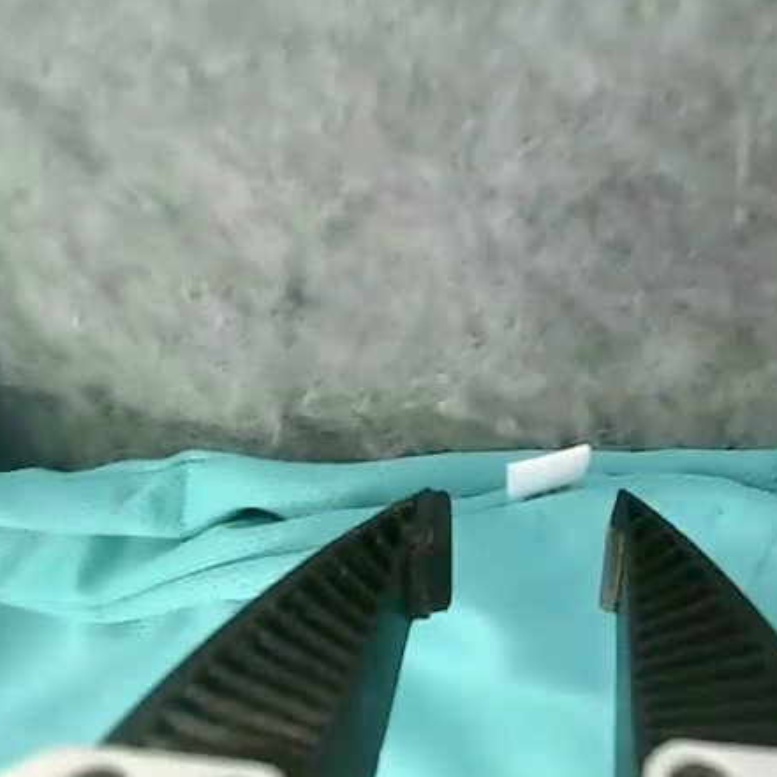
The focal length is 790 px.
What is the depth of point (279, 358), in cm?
14.7
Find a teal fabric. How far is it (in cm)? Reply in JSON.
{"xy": [753, 529], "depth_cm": 14.8}
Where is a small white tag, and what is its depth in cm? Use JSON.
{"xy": [548, 473], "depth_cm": 15.1}
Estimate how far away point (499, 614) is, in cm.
15.9
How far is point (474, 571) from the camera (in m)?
0.153
